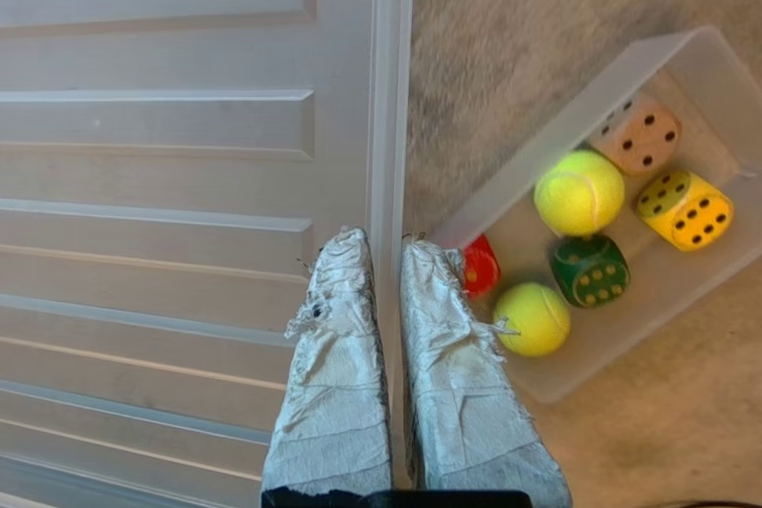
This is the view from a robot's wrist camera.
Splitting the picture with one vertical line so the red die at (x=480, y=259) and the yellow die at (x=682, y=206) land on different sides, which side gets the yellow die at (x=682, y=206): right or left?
right

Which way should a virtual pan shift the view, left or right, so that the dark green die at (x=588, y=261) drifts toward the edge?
left

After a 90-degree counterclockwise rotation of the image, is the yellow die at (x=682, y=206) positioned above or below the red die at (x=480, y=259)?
above

